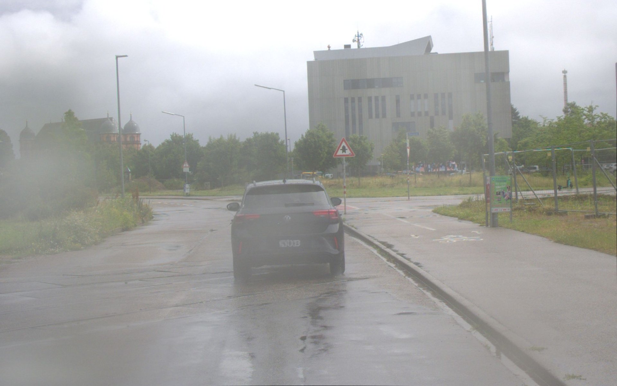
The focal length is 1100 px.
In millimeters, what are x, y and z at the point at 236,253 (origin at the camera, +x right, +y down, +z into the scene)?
(-1044, 949, 16341)

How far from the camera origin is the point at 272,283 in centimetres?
1637

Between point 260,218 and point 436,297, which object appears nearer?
point 436,297

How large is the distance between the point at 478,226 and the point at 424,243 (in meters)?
5.09

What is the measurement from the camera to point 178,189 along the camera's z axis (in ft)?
53.5

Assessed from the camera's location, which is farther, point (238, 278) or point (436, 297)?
point (238, 278)

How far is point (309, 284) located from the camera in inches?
642

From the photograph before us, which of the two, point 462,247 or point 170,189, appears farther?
point 462,247

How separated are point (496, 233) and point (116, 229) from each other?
16203 mm

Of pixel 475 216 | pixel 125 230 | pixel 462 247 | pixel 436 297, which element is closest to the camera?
pixel 436 297

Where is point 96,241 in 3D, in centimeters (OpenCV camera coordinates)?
(-583, 143, 3054)

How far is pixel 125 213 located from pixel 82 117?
17.5 metres

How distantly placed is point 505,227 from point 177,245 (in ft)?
40.3

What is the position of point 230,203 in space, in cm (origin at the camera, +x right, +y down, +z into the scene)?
(-112, 22, 1629)

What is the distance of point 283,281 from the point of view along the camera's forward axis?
1645 cm

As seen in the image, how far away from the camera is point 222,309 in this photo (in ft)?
53.5

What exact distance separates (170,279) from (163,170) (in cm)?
265

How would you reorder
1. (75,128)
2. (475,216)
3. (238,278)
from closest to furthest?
(238,278) → (475,216) → (75,128)

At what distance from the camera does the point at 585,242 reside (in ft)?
65.1

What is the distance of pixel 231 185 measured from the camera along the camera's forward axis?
53.5ft

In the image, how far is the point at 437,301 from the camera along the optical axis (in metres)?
13.4

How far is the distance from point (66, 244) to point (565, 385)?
70.7 feet

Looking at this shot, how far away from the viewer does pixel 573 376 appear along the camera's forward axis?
26.2ft
